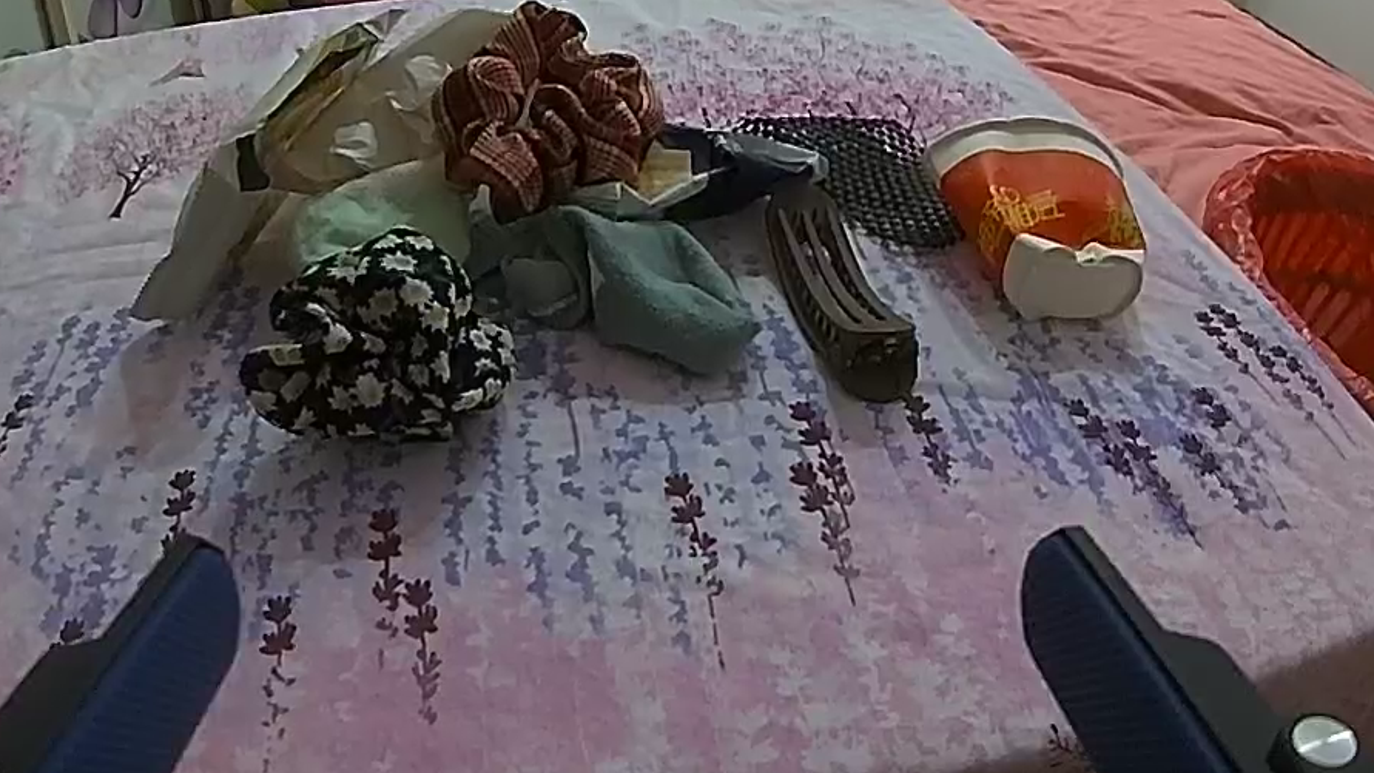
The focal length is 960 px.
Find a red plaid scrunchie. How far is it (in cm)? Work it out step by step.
Position in the image: (540, 105)
Opposite edges: (470, 57), (616, 183)
Apparent size = sqrt((616 - 470)**2 + (183 - 57)**2) = 193 px
Physical size ~ 7.0 cm
Depth = focal length * physical size / apparent size = 960 * 7.0 / 193 = 34.8 cm
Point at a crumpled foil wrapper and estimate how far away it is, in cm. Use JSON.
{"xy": [318, 114], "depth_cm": 36.0}
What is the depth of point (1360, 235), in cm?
47.7
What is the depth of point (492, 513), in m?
0.267
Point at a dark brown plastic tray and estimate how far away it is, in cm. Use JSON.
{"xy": [839, 298], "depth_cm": 33.4}
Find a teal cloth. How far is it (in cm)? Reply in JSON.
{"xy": [656, 293], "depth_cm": 31.5}
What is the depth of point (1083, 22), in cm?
142.0
